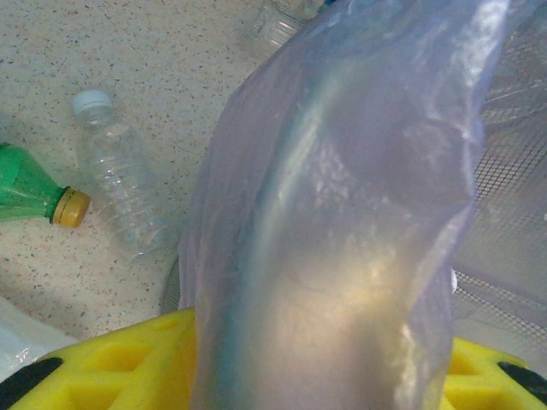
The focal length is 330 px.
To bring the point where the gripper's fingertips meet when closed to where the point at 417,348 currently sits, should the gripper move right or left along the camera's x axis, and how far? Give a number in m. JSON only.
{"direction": "right", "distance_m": 0.021}

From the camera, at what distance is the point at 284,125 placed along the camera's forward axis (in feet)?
0.198

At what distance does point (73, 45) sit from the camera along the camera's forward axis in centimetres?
32.1

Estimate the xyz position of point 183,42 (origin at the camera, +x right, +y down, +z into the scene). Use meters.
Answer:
(-0.101, -0.182, 0.370)

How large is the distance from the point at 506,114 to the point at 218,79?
293mm

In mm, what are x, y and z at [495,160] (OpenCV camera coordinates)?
(130, -26, 193)

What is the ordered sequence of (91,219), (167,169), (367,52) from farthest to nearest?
(167,169) → (91,219) → (367,52)

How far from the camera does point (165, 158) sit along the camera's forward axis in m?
0.336

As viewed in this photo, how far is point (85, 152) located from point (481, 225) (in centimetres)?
33.0

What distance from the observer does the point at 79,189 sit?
297mm

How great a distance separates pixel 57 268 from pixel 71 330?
0.174 feet

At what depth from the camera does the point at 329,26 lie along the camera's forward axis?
69 millimetres

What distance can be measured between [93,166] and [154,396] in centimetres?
29.7

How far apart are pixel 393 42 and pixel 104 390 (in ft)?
0.271

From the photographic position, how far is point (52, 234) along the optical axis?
0.282m

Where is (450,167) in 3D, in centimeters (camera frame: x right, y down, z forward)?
(3.0, -0.6, 5.7)

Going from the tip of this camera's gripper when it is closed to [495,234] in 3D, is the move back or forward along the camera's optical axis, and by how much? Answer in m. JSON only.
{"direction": "forward", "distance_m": 0.121}

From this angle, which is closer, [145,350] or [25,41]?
[145,350]

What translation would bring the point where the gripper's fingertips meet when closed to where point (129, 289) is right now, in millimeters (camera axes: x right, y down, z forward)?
(-131, 43, 205)

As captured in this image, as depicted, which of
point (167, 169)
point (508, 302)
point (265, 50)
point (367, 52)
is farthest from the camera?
point (265, 50)

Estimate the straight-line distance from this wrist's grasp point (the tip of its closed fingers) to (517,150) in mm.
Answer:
172

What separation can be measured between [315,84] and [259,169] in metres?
0.019

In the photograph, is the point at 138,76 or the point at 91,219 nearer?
the point at 91,219

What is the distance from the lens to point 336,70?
0.061 meters

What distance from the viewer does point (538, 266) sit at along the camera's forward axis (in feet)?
0.661

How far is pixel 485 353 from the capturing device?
0.213 ft

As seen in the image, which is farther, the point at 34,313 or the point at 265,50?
the point at 265,50
